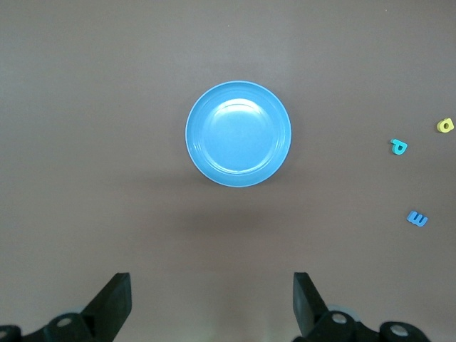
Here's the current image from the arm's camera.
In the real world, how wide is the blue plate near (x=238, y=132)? 197 mm
